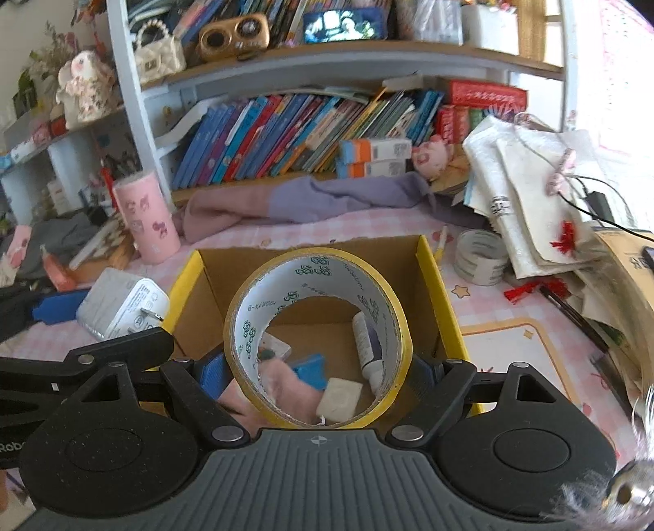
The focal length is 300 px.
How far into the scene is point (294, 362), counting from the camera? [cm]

32.1 centimeters

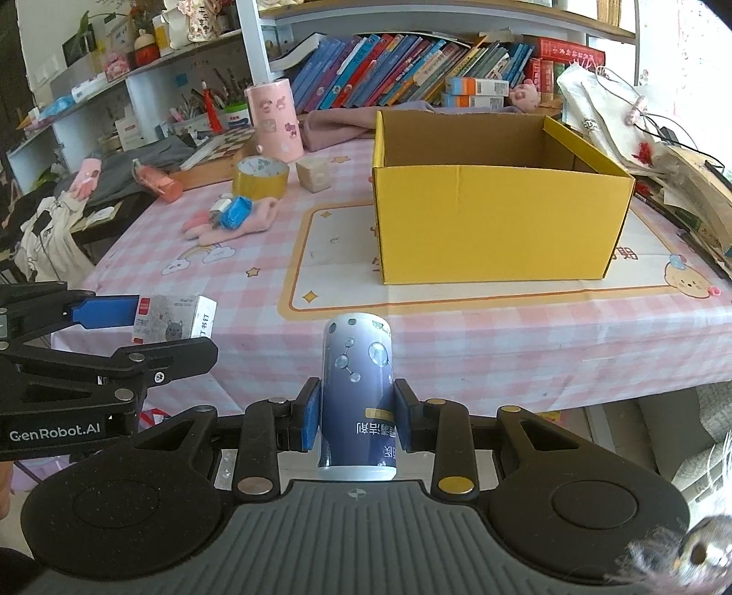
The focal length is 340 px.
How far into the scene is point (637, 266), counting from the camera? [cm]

30.0 centimeters

